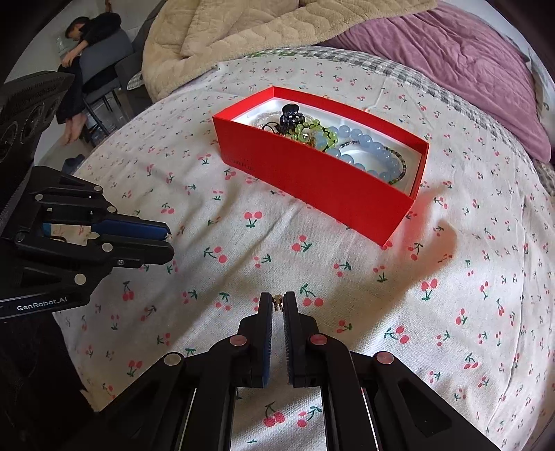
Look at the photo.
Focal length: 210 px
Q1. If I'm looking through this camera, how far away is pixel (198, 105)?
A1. approximately 29.5 cm

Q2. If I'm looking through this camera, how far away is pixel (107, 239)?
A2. approximately 9.8 cm

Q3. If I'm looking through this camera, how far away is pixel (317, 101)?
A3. approximately 18.1 cm

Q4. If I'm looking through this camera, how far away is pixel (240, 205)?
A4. approximately 17.7 cm

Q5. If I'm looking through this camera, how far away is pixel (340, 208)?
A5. approximately 15.6 cm

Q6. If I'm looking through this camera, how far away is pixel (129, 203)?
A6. approximately 19.1 cm

